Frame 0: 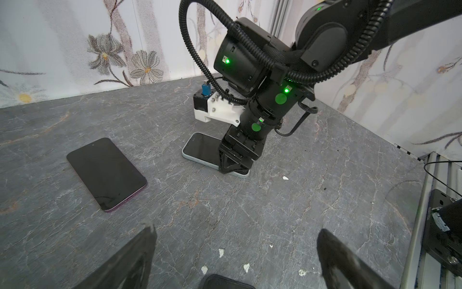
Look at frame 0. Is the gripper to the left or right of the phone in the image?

right

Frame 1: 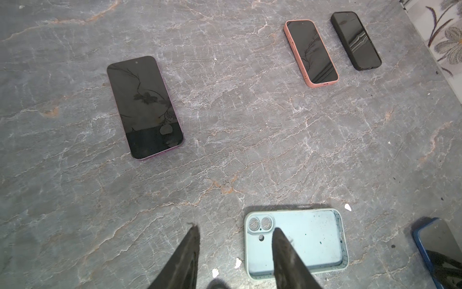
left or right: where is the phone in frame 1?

left

